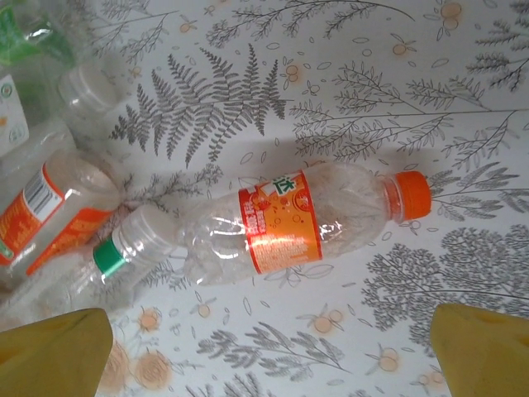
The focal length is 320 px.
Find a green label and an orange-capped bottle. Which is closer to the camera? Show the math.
Green label: at (109, 260), depth: about 21.6 cm
Orange-capped bottle: at (316, 212), depth: about 18.3 cm
Comparison: 18.3 < 21.6
Answer: orange-capped bottle
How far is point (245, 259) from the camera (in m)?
0.190
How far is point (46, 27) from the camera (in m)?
0.260
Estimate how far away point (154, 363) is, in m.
0.251
